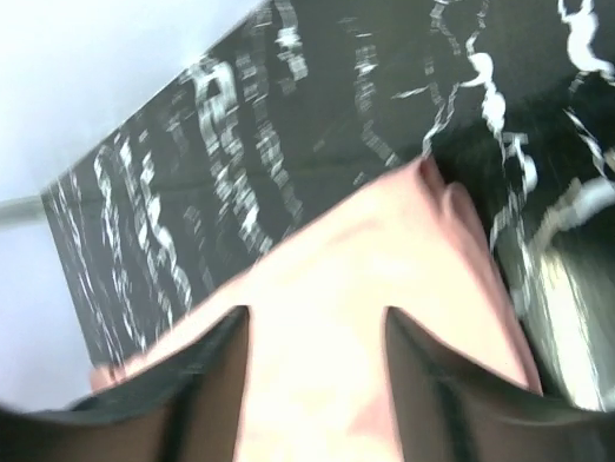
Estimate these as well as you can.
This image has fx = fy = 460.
**Question:** I want to know how far point [530, 351] is from the camera. A rough figure will do.
**Answer:** 179 mm

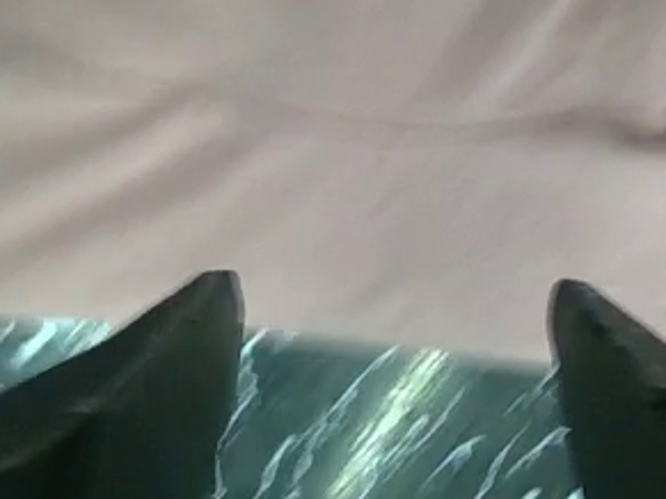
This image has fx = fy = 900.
**Question:** I want to know how far point [298, 136] is from the camera. A rough figure will do.
**Answer:** 243 mm

